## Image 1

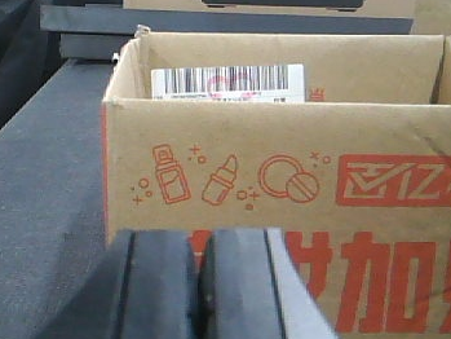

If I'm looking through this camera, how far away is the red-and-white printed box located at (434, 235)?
0.284 m
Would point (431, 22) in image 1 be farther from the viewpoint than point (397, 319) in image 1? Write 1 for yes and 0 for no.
1
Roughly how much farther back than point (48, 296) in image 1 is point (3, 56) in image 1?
0.673 m
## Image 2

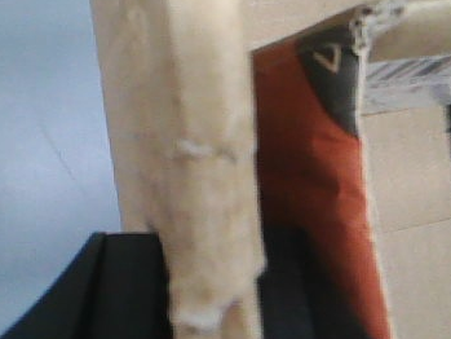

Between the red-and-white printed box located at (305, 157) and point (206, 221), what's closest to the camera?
Point (206, 221)
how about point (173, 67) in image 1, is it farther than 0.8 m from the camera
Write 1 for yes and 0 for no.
0
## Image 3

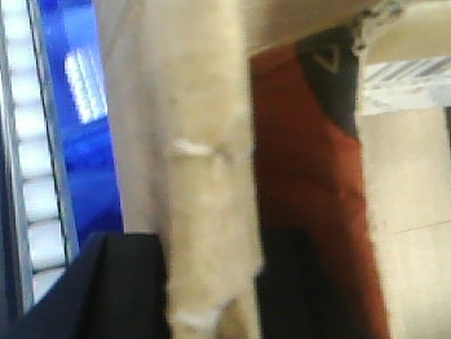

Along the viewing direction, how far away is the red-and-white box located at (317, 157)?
0.098 m
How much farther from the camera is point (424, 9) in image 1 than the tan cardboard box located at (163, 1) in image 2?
0.360 m
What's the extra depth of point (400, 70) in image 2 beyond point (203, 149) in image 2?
0.077 m
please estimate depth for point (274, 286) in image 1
0.089 m
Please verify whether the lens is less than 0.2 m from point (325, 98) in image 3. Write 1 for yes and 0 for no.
1
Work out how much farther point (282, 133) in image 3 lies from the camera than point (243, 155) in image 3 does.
0.025 m
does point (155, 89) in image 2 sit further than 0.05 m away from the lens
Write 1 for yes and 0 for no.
1
